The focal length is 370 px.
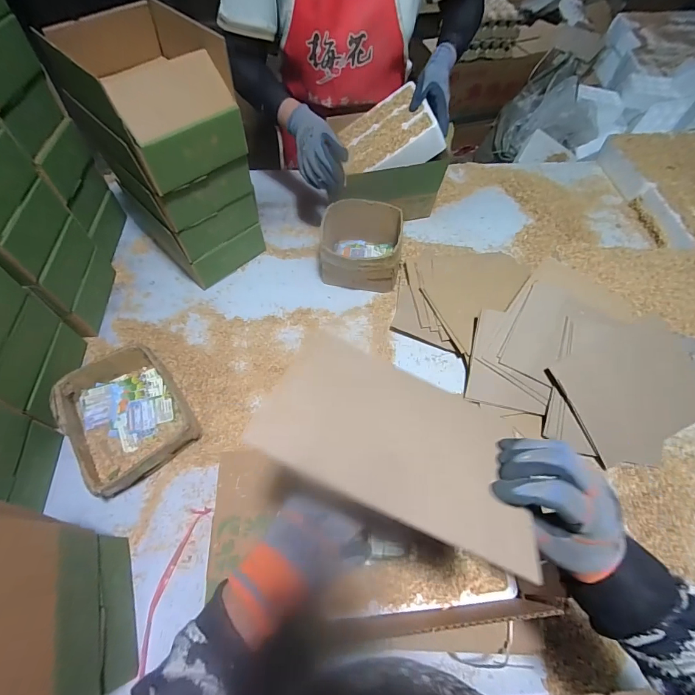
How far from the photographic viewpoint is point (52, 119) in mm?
766

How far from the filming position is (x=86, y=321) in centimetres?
79.7

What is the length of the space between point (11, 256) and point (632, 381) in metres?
1.121

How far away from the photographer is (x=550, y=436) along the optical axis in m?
0.699

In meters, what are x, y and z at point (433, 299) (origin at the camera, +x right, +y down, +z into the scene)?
(0.191, -0.108, 0.829)

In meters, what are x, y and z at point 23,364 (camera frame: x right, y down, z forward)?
(-0.562, 0.029, 0.643)

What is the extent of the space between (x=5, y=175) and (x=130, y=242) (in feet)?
1.101

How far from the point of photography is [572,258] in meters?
0.845

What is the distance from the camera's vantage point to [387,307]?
859mm

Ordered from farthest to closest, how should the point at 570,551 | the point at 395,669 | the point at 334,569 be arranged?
the point at 395,669
the point at 334,569
the point at 570,551

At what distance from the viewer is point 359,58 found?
840 millimetres

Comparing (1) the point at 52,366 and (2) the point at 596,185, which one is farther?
(2) the point at 596,185

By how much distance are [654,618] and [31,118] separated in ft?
3.743

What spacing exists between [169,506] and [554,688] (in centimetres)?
65.0

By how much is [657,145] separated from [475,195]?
558 mm

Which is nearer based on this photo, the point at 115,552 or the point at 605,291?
the point at 115,552

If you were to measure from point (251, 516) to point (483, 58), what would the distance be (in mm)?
2296

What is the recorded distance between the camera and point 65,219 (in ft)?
2.469

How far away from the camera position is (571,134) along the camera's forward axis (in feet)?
5.866

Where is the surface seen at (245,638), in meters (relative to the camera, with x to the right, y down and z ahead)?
(-0.087, 0.248, 0.316)

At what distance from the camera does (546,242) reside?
3.188 feet

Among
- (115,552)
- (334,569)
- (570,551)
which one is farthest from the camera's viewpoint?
(115,552)
